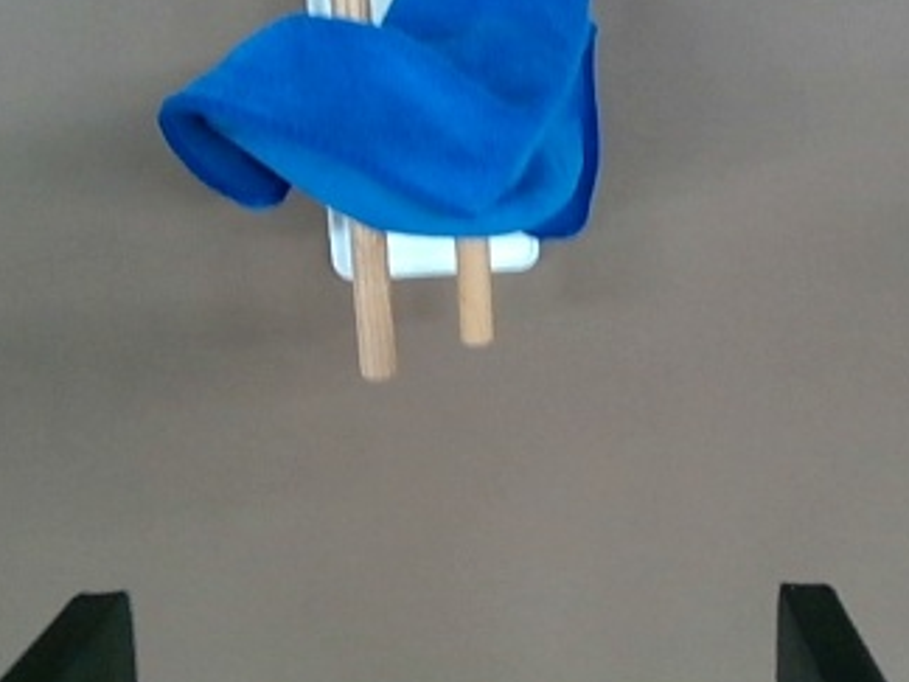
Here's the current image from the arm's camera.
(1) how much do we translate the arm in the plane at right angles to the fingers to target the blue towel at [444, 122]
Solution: 1.9cm left, then 6.9cm up
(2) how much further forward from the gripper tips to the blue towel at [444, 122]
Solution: 21.1cm
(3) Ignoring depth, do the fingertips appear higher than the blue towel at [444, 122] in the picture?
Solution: no
